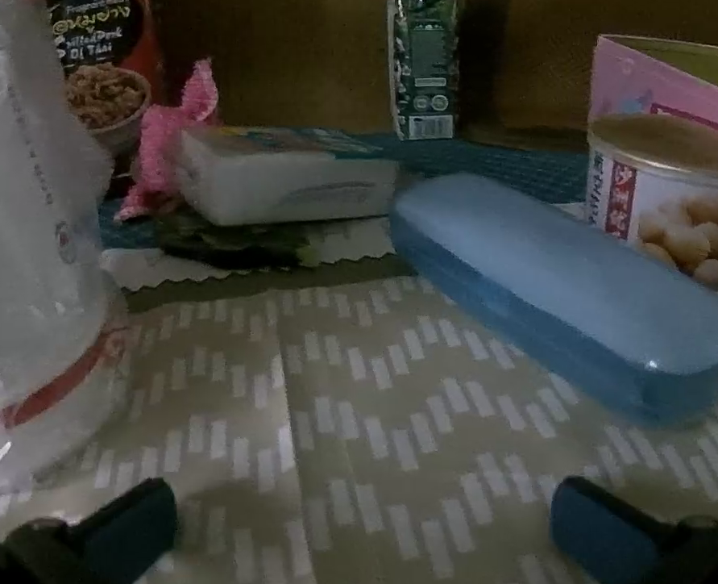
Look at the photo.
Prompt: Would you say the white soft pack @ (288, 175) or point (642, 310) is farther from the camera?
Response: the white soft pack @ (288, 175)

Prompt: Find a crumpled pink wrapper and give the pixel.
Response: (158, 143)

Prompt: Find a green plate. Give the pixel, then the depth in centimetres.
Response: There isn't a green plate in this view.

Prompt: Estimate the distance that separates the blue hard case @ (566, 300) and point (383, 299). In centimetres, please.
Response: 7 centimeters

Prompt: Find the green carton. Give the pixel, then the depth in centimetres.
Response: (425, 62), 40 centimeters

